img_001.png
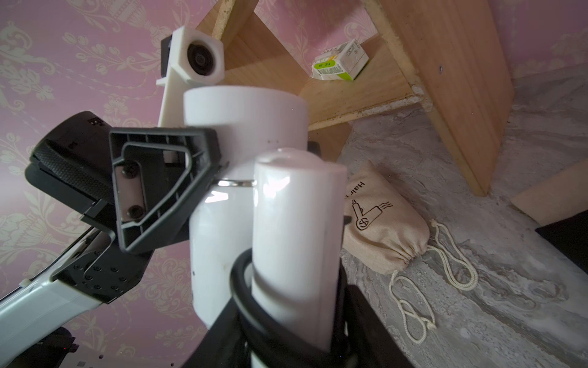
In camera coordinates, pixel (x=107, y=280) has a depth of 199 millimeters.
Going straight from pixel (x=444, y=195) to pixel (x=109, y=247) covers 471 millimeters.
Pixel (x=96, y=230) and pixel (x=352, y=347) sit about 266 millimeters from each other.
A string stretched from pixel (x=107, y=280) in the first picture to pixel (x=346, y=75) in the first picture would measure 410 millimeters.
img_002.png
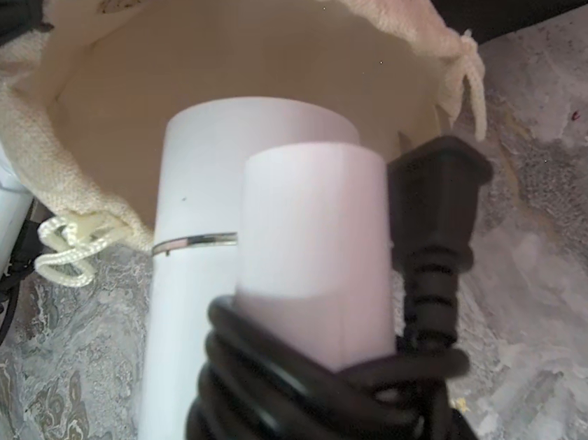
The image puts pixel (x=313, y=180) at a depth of 89 millimeters.
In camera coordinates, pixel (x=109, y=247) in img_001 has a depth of 188 millimeters.
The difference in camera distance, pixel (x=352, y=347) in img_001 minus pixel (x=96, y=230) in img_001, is -138 millimeters.
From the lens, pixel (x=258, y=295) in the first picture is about 72 millimeters away.
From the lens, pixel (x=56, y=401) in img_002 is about 338 millimeters away.
